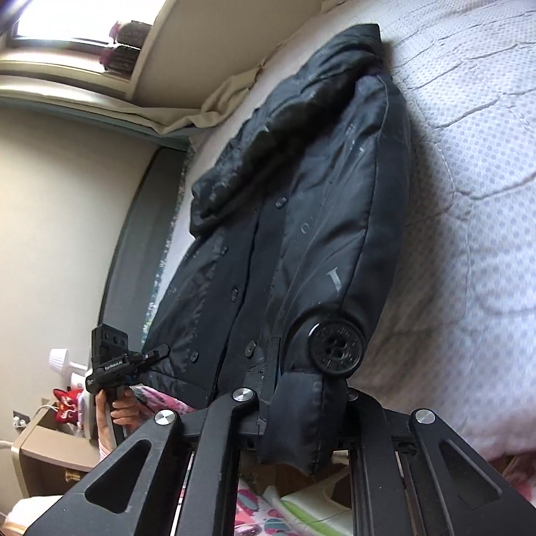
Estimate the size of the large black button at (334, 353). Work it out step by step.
True span ≈ 2.0 cm
Edge pixels: (330, 376), (341, 319)
Span in the image = √((341 - 330)² + (376 - 319)²) = 58 px
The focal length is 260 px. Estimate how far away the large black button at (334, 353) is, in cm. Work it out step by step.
Depth = focal length · true span / span in the image = 260 · 2.0 / 58 = 9.0 cm
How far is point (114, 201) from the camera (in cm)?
100.7
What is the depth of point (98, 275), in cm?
90.4
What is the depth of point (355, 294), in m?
0.092
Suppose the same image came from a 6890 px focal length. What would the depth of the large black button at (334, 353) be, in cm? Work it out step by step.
Depth = focal length · true span / span in the image = 6890 · 2.0 / 58 = 237.6 cm
